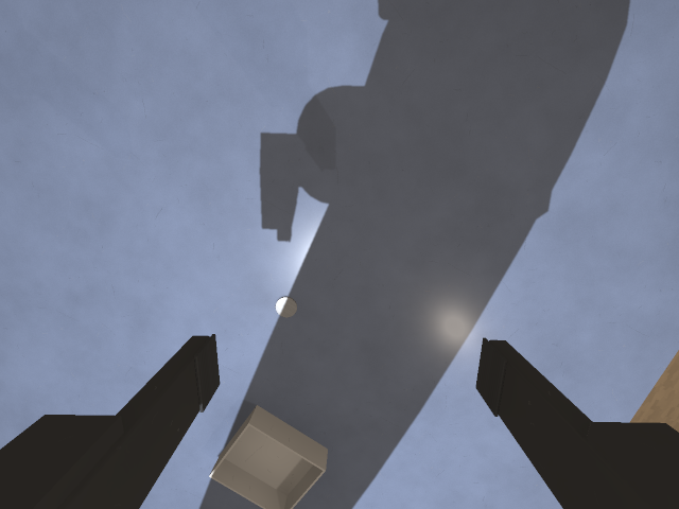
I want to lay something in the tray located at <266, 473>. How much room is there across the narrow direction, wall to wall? Approximately 7 cm
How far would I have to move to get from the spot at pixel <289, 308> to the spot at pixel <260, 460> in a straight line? Approximately 17 cm
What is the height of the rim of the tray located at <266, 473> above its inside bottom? Approximately 2 cm
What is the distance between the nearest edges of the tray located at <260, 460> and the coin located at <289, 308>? Approximately 10 cm
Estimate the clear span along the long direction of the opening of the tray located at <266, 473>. Approximately 8 cm
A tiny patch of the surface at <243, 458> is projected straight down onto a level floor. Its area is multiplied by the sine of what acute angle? Approximately 90°
